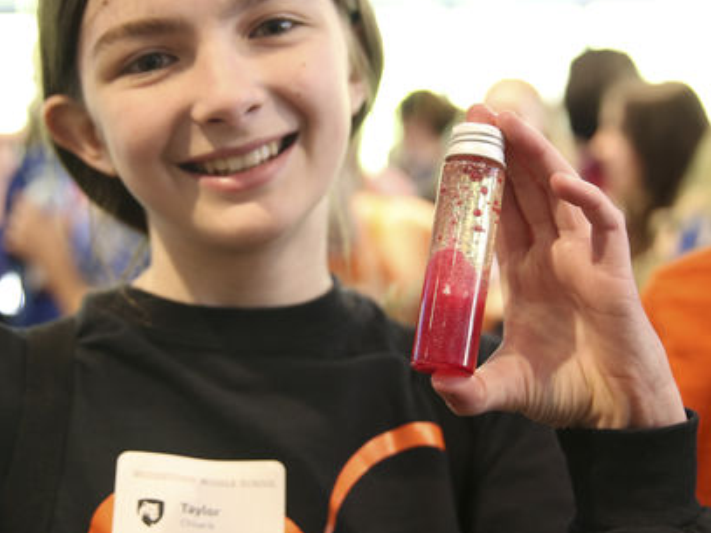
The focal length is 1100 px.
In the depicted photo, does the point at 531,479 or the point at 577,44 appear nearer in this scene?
the point at 531,479

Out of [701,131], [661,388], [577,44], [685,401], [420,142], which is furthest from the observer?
[577,44]

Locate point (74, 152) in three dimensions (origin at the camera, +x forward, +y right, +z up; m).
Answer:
(1.20, -0.31, 0.12)

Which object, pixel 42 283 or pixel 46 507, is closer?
pixel 46 507

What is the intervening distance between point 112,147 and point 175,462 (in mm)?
310

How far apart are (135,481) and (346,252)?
0.50 meters

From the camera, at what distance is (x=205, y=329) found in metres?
1.09

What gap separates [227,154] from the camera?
3.35 ft

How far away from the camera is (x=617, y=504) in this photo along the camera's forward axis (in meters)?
0.91

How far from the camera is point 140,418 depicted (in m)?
1.04

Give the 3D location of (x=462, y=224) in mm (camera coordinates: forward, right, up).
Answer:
(845, 82, 32)

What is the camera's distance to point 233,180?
1017mm

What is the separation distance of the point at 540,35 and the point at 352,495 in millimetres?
5633

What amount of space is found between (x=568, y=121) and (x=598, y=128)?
0.16m

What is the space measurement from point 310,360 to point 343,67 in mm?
293

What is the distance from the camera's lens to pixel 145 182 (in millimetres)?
1044

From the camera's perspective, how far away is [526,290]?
0.95 metres

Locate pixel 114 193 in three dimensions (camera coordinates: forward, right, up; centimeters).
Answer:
(125, -27, 8)

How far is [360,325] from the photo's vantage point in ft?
3.73

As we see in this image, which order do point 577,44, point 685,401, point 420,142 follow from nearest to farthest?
point 685,401, point 420,142, point 577,44

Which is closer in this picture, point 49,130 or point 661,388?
point 661,388

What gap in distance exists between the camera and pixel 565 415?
92 cm

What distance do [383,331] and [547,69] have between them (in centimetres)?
537
